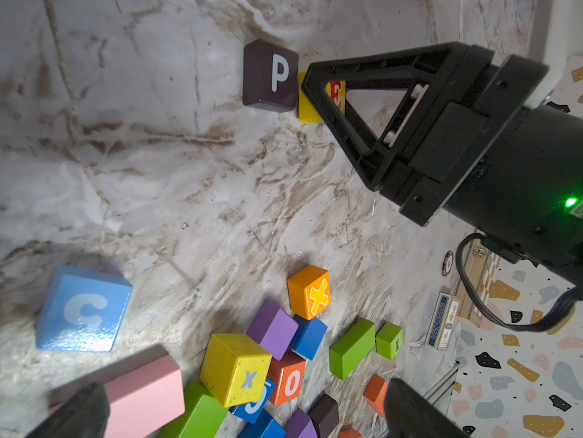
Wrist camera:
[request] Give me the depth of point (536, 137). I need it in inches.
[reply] 5.4 in
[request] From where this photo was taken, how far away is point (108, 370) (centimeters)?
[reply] 12.8 cm
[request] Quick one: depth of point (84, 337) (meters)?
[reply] 0.105 m
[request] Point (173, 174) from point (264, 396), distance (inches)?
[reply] 6.2 in
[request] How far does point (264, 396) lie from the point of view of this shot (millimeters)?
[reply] 197 mm
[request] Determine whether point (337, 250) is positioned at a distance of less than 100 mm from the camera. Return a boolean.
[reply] false
